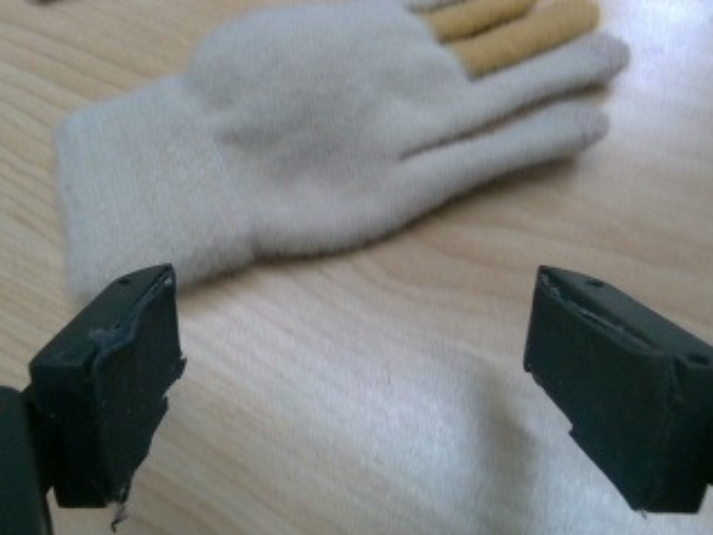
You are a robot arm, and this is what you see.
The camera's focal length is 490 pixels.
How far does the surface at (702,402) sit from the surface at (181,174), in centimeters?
approximately 13.7 centimeters
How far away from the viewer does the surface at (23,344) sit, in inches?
approximately 5.1 inches
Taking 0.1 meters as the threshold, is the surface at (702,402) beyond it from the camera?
no
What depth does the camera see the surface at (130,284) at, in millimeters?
approximately 85 millimeters
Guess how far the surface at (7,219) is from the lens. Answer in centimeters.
approximately 15.0 centimeters
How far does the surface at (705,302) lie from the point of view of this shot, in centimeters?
approximately 14.0 centimeters
